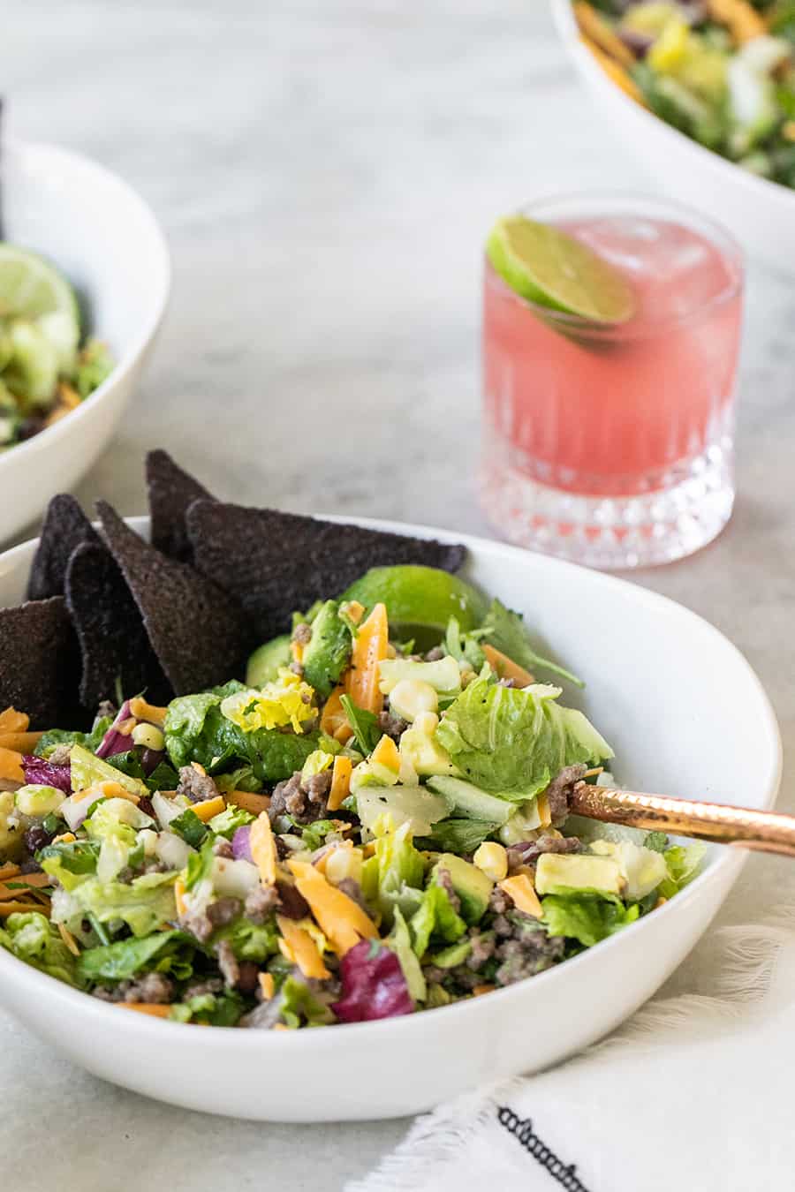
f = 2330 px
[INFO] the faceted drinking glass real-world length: 0.106 m
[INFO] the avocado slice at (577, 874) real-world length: 0.019 m
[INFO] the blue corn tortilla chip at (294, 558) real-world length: 0.069 m
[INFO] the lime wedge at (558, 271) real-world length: 0.045 m
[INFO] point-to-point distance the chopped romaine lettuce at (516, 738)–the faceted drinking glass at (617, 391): 0.163 m
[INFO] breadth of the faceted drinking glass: 0.073 m
